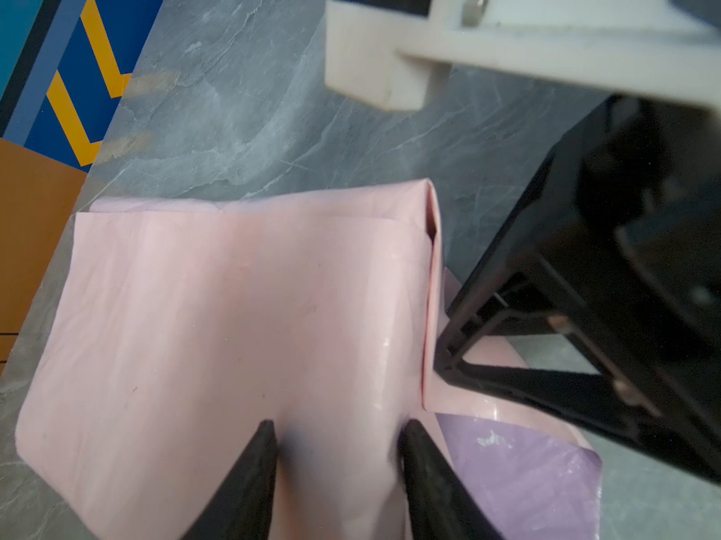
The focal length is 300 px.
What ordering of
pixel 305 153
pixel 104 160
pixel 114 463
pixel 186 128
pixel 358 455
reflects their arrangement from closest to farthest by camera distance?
pixel 358 455
pixel 114 463
pixel 305 153
pixel 186 128
pixel 104 160

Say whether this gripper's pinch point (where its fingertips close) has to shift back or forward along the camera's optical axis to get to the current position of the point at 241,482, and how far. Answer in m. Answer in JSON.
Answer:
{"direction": "back", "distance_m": 0.026}

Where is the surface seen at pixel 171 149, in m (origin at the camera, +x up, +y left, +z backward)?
(0.106, 0.178, -0.272)

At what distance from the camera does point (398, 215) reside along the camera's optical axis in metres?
0.089

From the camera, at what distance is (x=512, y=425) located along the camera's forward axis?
13.8 centimetres

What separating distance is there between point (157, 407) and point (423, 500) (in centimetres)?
10.7

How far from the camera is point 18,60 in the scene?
266mm

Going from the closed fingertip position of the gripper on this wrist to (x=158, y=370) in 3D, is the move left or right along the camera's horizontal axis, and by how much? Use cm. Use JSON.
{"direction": "left", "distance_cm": 7.8}

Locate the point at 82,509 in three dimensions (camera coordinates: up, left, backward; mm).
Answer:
(-96, 119, -123)

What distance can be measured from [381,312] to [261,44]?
0.266 metres

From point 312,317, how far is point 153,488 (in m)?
0.092

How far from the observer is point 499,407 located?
0.140 metres

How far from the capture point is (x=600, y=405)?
0.287 feet

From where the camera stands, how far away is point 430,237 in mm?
94

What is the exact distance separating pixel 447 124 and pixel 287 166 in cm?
10.9

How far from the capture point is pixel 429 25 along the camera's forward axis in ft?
0.204

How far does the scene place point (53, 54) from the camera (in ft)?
0.930

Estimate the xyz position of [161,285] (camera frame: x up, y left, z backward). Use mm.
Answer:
(-7, 90, -131)

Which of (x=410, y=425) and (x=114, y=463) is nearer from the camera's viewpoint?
(x=410, y=425)

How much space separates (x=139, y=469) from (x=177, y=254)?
3.23 inches

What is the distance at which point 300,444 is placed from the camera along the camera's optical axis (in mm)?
87

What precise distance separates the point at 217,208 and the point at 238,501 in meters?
0.100

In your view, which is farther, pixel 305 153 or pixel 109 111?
pixel 109 111

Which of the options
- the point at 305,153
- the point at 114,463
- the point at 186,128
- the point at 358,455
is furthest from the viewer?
the point at 186,128

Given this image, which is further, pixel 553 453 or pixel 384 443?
pixel 553 453

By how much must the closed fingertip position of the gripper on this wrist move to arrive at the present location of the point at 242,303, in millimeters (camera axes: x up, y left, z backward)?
(38, 37, -15)

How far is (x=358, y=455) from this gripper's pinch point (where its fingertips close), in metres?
0.017
